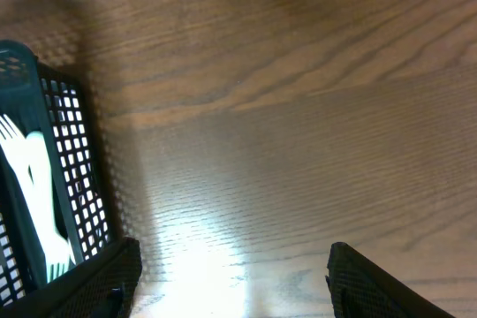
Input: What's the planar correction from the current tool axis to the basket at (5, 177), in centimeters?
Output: left 23.6 cm / down 7.0 cm
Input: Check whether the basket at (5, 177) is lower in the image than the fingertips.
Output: no
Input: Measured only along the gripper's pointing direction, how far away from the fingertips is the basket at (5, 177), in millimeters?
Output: about 185 mm
